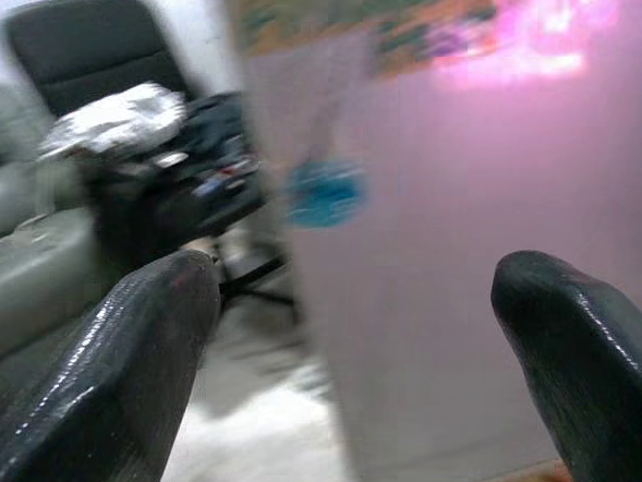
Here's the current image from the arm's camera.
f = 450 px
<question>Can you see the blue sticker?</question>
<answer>Yes.</answer>
